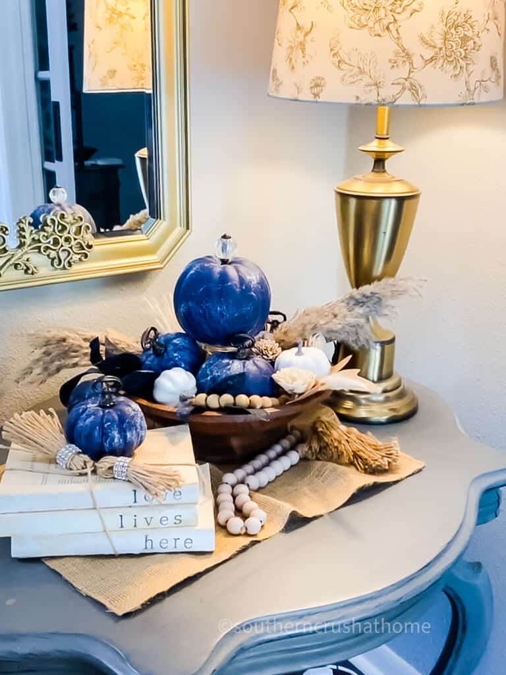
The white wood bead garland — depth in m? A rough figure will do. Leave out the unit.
1.6
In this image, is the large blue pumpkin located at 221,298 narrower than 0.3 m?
Yes
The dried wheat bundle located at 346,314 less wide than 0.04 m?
No
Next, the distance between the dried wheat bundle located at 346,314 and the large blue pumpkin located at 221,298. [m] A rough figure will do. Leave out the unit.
0.2
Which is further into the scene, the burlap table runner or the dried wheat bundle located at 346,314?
dried wheat bundle
